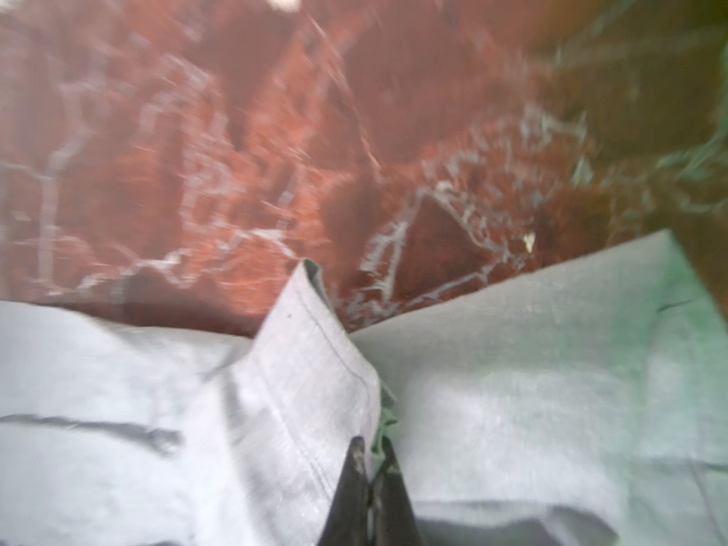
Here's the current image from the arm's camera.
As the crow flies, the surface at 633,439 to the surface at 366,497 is 10cm.
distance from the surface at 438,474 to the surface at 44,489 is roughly 35cm
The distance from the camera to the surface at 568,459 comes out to 11cm.
